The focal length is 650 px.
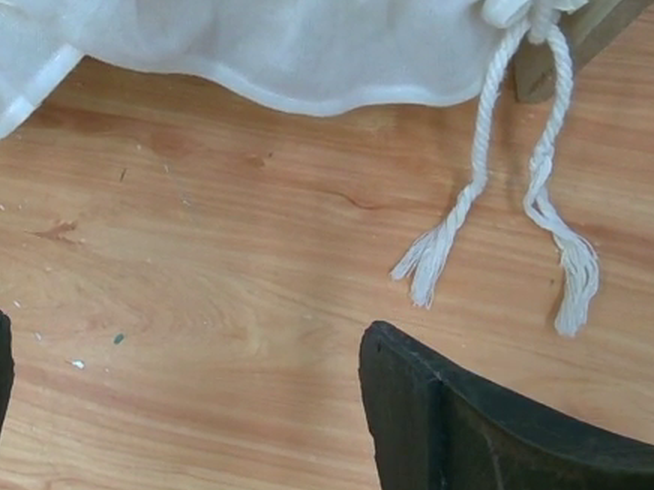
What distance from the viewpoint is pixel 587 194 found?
349 millimetres

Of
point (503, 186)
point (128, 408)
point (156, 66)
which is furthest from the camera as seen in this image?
point (503, 186)

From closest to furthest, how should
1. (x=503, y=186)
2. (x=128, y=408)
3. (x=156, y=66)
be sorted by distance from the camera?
(x=156, y=66), (x=128, y=408), (x=503, y=186)

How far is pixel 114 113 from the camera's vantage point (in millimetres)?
340

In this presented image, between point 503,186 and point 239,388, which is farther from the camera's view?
point 503,186

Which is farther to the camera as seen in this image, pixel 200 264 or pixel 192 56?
pixel 200 264

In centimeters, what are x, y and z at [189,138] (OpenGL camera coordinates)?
(-7.4, 5.7, -34.0)

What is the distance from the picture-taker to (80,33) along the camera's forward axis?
207 millimetres

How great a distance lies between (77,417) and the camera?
1.030ft

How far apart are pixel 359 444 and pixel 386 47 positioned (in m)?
0.19

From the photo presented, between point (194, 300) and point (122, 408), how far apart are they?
0.07 m

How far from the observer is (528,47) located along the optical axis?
1.025ft

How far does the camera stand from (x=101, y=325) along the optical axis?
32.2cm

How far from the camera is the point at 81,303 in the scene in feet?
1.06

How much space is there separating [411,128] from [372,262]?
0.07 meters

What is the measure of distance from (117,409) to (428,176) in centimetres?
20.0

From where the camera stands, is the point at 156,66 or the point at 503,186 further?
the point at 503,186

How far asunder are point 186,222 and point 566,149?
0.647ft

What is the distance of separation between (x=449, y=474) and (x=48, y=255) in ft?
0.94

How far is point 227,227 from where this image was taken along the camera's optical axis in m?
0.33

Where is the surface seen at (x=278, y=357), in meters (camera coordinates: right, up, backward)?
(-0.025, -0.057, -0.326)

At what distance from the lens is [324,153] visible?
34.4 cm

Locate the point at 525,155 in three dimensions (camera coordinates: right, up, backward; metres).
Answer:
(0.099, 0.046, -0.350)
